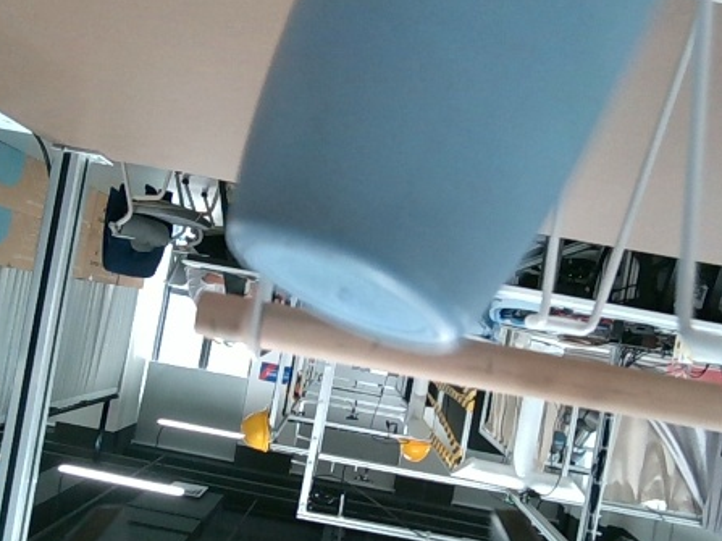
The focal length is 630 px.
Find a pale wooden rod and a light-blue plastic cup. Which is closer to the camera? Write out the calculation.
Pale wooden rod: pixel (537, 370), depth ≈ 17.6 cm
Light-blue plastic cup: pixel (449, 110), depth ≈ 11.2 cm
Depths: 11.2 < 17.6
Answer: light-blue plastic cup
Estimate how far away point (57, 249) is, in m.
0.866
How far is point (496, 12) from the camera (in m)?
0.112
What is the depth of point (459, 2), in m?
0.111
